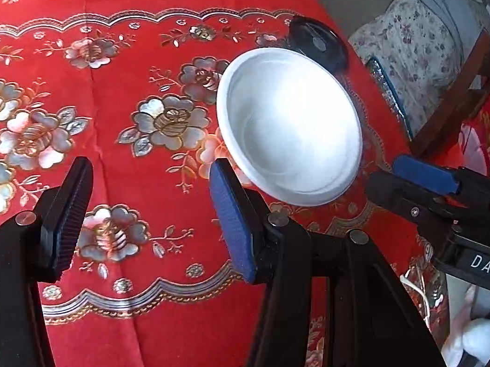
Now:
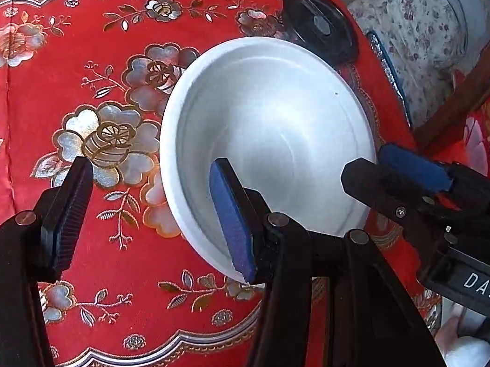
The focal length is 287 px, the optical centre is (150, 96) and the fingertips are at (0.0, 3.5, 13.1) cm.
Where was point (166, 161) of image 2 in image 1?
[213, 133]
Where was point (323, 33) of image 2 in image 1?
[320, 50]
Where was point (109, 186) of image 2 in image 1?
[174, 149]
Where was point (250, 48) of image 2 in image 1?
[267, 55]
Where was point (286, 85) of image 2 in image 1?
[293, 82]
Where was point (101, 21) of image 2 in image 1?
[158, 40]
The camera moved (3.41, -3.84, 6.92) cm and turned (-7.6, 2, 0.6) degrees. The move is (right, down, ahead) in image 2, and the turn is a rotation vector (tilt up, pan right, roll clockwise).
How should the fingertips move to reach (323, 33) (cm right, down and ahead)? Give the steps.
In image 1: (320, 50)
Lens distortion: large, but it mostly cancels out here
With the camera's turn undone = (320, 50) rotated by (7.6, -2, -0.6) degrees = (311, 9)
Shift in y = 9 - 33 = -24 px
Pixels from centre = 9 - 96 = -87 px
Depth = (focal length * move down - pixels from centre * move ahead) / shift = (287 * (-3.84) - (-87) * 6.92) / (-24) = (-1102.08 - (-602.04)) / (-24) = -500.04 / (-24) = 20.8 cm
Right of the camera: about 14.7 cm
Down from the camera: about -5.4 cm
From the fingertips = (right, down, depth) - fingertips = (14.7, -5.4, 20.8) - (0.0, 3.5, 13.1) = (14.7, -8.9, 7.7) cm
Between the fingers? no
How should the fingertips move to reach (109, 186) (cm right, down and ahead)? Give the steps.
In image 1: (174, 149)
Lens distortion: small
With the camera's turn undone = (174, 149) rotated by (7.6, -2, -0.6) degrees = (164, 110)
Shift in y = 110 - 186 = -76 px
Pixels from centre = 110 - 96 = 14 px
Depth = (focal length * move down - pixels from centre * move ahead) / shift = (287 * (-3.84) - 14 * 6.92) / (-76) = (-1102.08 - 96.88) / (-76) = -1198.96 / (-76) = 15.8 cm
Right of the camera: about -2.4 cm
Down from the camera: about 5.1 cm
From the fingertips = (right, down, depth) - fingertips = (-2.4, 5.1, 15.8) - (0.0, 3.5, 13.1) = (-2.4, 1.6, 2.7) cm
Between the fingers? no
